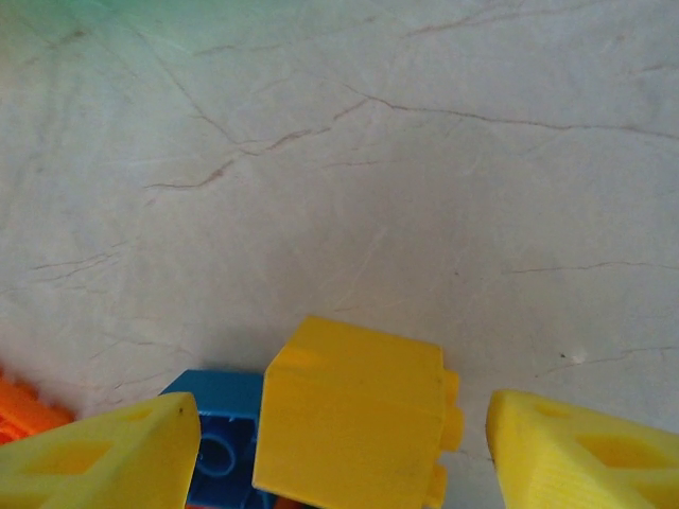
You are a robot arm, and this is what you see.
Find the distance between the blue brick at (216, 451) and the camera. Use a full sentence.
The blue brick at (216, 451) is at a depth of 11 cm.
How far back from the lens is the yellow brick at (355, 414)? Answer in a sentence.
The distance between the camera and the yellow brick at (355, 414) comes out to 9 cm.
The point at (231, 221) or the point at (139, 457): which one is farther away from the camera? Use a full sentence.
Of the point at (231, 221) and the point at (139, 457), the more distant from the viewpoint is the point at (231, 221).
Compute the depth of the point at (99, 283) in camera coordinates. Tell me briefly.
The camera depth at the point at (99, 283) is 13 cm.
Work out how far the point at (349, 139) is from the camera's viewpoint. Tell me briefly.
The point at (349, 139) is at a depth of 10 cm.
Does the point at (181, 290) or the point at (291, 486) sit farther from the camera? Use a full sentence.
Between the point at (181, 290) and the point at (291, 486), the more distant from the lens is the point at (181, 290).
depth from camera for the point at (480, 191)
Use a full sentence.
From where the picture was taken, the point at (480, 191) is about 10 cm away.
